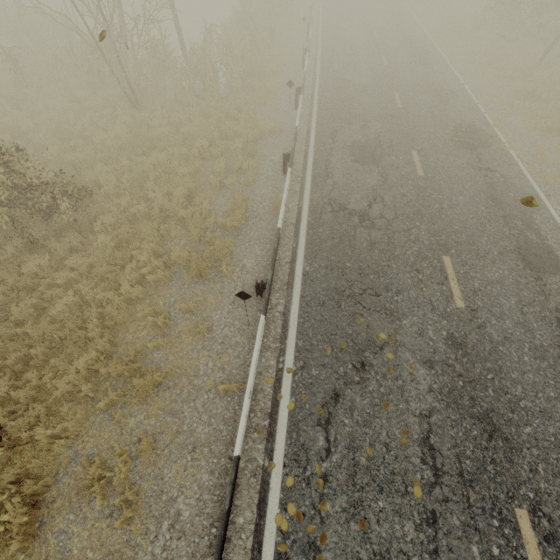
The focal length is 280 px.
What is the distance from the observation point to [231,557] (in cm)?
402

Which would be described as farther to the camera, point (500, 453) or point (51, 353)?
point (51, 353)

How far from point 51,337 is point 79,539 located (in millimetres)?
3732

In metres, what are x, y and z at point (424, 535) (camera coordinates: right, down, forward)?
(2.06, 3.65, 3.99)

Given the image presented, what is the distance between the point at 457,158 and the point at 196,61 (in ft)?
42.7

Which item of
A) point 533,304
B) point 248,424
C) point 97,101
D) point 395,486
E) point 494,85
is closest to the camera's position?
point 395,486

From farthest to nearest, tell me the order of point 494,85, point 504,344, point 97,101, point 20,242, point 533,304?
point 494,85, point 97,101, point 20,242, point 533,304, point 504,344

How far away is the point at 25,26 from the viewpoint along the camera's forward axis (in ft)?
55.3

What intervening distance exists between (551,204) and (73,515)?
45.0ft

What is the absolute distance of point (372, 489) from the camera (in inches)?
170

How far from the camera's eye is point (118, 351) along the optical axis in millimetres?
5965

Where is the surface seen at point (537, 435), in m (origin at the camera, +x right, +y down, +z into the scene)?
(4.35, 2.62, 4.72)

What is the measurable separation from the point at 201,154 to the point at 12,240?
6190mm

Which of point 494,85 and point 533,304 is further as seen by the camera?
point 494,85

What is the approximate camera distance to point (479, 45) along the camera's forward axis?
1708cm

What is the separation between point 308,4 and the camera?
24781 mm

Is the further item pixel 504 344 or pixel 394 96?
pixel 394 96

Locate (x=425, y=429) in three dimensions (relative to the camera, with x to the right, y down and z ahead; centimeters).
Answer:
(249, 255, 479)

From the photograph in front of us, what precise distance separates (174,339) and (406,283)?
5421mm

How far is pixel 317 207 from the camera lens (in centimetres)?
834

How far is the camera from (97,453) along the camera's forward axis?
15.8ft

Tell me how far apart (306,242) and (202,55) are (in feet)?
41.9

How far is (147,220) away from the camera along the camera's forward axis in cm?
858
